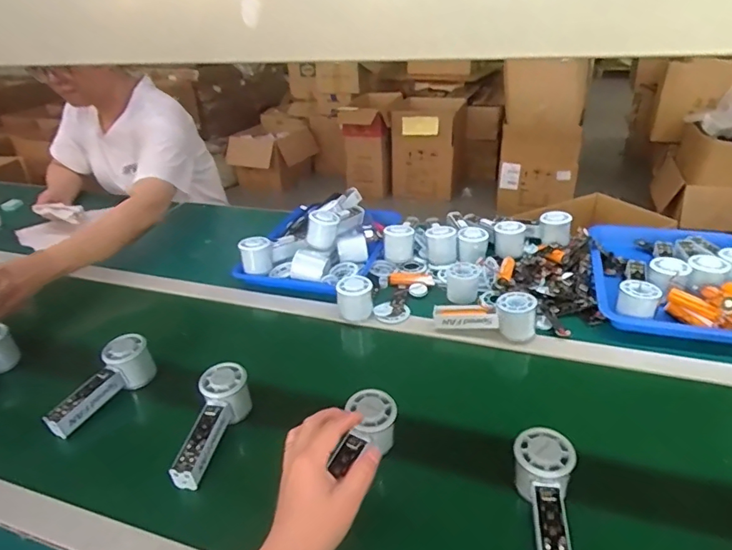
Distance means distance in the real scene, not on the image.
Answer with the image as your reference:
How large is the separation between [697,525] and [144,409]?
0.669 meters

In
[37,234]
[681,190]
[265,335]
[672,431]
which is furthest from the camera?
[681,190]

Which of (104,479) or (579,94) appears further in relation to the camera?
(579,94)

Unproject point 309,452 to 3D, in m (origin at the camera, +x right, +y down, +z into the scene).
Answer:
(-0.047, 0.149, 0.419)

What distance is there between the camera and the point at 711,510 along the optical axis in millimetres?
478

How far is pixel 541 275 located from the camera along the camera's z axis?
857mm

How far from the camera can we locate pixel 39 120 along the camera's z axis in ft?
7.119

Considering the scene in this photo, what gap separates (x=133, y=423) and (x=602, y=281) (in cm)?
75.3

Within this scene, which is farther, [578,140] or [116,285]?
[578,140]

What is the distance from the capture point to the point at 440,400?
2.706 ft

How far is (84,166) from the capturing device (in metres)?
1.185

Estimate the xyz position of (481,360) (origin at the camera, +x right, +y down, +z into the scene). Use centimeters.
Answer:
(17.9, 13.3, 77.4)

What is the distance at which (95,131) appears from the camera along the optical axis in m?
1.083

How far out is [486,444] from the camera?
22.73 inches

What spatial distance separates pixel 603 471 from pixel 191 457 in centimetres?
43.8

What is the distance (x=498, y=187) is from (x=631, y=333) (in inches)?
83.89

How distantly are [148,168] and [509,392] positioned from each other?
863mm

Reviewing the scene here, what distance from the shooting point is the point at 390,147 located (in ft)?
9.066

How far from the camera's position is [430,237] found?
0.901 m

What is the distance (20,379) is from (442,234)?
0.693 metres

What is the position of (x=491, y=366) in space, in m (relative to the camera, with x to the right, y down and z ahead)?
(0.193, 0.141, 0.771)

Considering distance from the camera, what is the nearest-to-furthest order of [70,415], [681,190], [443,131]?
[70,415]
[681,190]
[443,131]

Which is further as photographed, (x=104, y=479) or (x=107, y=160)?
(x=107, y=160)
